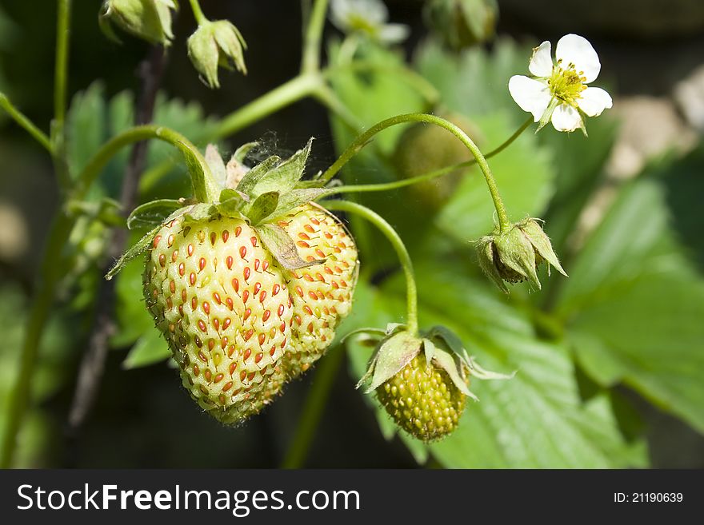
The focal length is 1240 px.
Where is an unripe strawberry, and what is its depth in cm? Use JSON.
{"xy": [246, 280], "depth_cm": 13.4}
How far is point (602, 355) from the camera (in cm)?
20.2
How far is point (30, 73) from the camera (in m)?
0.27
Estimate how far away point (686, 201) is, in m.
0.23
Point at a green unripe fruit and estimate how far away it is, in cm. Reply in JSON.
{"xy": [431, 158], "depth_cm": 18.6}
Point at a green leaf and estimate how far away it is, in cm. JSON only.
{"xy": [513, 403], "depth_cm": 18.9}
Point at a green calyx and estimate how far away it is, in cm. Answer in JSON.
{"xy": [237, 202], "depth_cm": 13.4}
